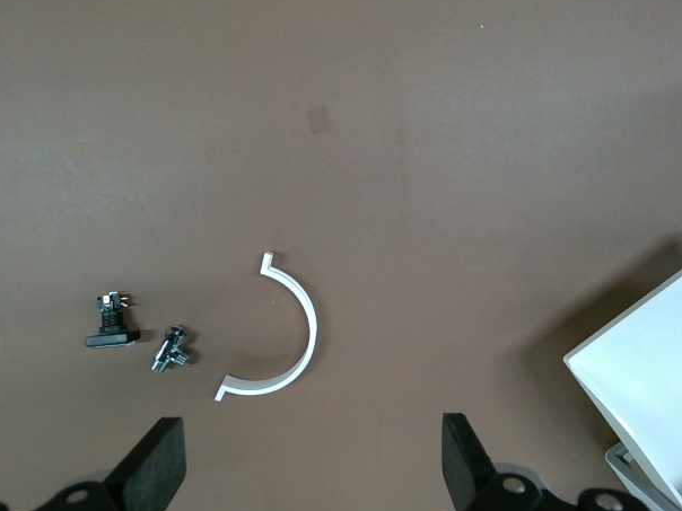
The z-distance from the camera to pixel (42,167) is 516 mm.
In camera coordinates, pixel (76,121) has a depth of 510 mm.
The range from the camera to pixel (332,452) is 565 mm.
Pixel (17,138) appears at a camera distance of 511 mm.
